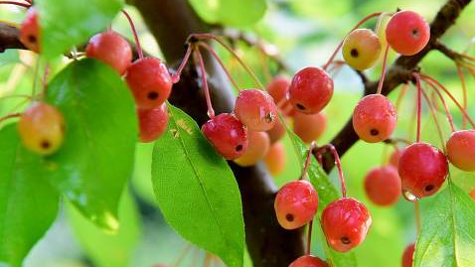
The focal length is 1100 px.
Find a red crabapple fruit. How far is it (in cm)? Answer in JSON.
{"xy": [345, 223], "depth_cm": 23.0}
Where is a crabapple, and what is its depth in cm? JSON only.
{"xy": [422, 169], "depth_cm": 23.5}
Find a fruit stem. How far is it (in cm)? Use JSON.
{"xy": [231, 52], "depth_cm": 25.7}
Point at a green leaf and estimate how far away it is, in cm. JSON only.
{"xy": [337, 260], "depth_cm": 24.0}
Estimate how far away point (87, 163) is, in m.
0.20
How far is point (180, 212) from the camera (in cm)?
22.9
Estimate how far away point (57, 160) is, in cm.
20.3
